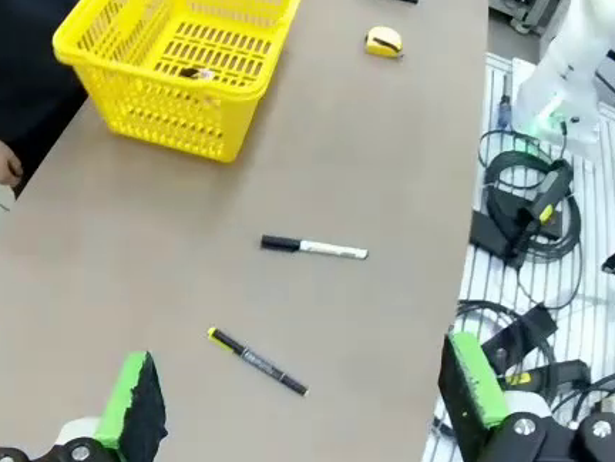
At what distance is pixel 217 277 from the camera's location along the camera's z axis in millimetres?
622

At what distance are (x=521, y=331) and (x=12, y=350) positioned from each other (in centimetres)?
74.9

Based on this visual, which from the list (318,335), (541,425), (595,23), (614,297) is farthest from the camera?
(614,297)

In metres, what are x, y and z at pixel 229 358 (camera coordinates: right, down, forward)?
(-0.088, 0.148, 0.579)

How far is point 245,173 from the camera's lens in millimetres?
696

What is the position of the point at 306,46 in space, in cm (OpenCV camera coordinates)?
(0.2, -30.9, 83.1)

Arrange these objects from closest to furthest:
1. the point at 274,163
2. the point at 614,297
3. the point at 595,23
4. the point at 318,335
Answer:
the point at 318,335 → the point at 274,163 → the point at 595,23 → the point at 614,297

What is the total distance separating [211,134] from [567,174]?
698 mm

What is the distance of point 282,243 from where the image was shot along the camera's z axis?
2.130 ft

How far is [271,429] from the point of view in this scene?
54.8 centimetres

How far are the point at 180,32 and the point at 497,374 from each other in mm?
761

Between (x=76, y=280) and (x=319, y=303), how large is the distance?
30.2 cm

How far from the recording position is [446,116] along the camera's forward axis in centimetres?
80.6

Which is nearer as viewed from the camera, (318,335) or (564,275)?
(318,335)

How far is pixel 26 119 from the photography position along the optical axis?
0.80 metres

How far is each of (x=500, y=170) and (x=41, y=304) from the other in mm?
825

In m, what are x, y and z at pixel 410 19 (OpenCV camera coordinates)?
(0.202, -0.398, 0.913)

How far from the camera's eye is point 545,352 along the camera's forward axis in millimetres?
756

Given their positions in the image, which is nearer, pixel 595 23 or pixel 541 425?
pixel 541 425

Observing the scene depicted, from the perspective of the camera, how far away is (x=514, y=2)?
7.646 ft

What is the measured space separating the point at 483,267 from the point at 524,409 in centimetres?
79.2

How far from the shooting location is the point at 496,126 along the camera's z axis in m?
1.01

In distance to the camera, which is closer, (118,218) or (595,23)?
(118,218)
